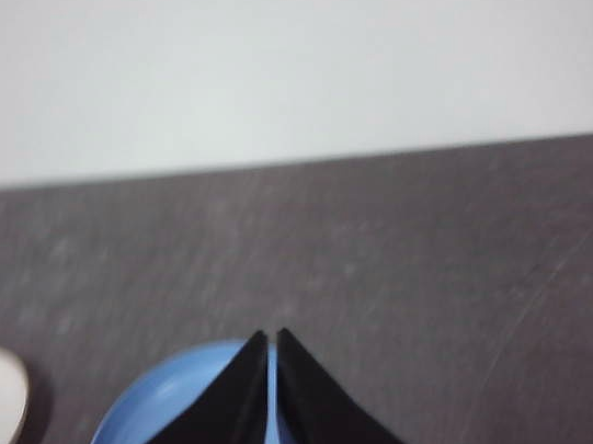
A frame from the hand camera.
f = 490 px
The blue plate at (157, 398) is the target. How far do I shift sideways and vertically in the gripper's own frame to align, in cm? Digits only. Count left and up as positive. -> +10.0, -22.8
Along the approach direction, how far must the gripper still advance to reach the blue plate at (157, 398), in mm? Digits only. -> 250
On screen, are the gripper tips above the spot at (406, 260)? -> no
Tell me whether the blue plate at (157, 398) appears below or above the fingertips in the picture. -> below
